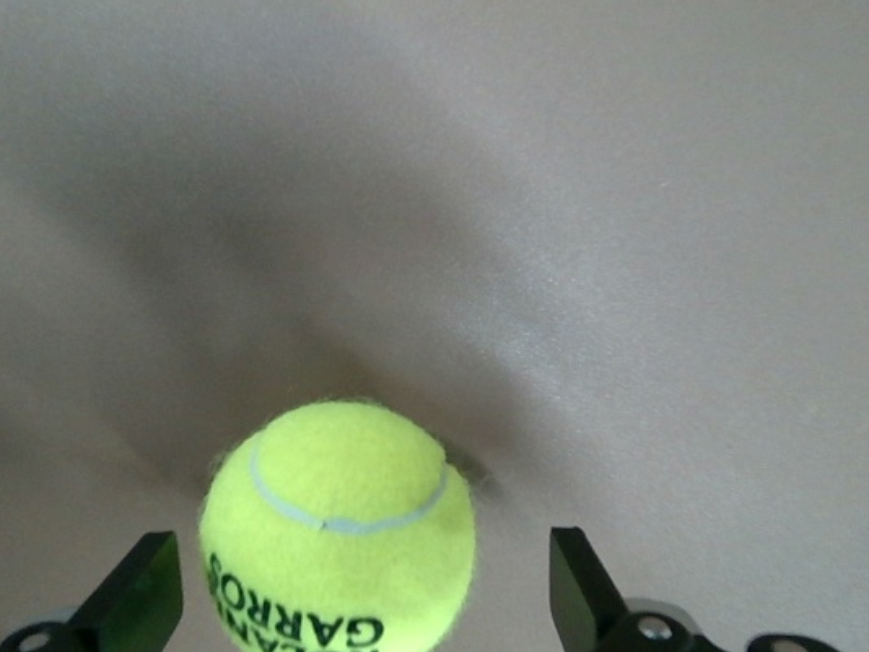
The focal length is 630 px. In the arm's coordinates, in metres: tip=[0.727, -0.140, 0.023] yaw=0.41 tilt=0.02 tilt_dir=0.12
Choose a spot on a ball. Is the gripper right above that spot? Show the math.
Ball: at (339, 543)
Going straight down, the gripper lands at: (366, 560)
Error right in the picture ≈ -0.004 m
Error up in the picture ≈ 0.023 m
Picture right, in the arm's axes = (cos(yaw), sin(yaw)) = (cos(0.41), sin(0.41)) = (0.917, 0.399)
Picture up, in the arm's axes = (-sin(yaw), cos(yaw)) = (-0.399, 0.917)
Move = error right × picture right + error up × picture up = -0.004 × (0.917, 0.399) + 0.023 × (-0.399, 0.917) = (-0.013, 0.019) m
Target = tip + move = (0.727, -0.140) + (-0.013, 0.019) = (0.714, -0.121) m
Length of the move = √((-0.013)² + 0.019²) = 0.023 m
Lined up (within 0.02 m)? 0.023 ≥ 0.02, so no
